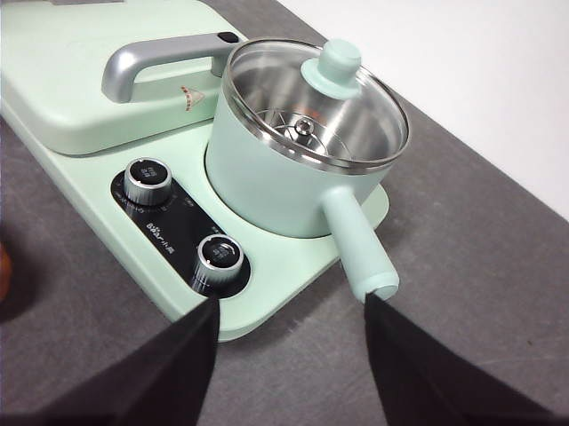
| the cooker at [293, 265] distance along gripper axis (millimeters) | 178 |
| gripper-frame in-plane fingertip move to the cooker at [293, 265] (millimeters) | 1 right, 84 down |
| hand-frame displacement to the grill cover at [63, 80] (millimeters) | 179 left, 54 up, 228 forward |
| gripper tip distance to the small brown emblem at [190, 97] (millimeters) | 288 |
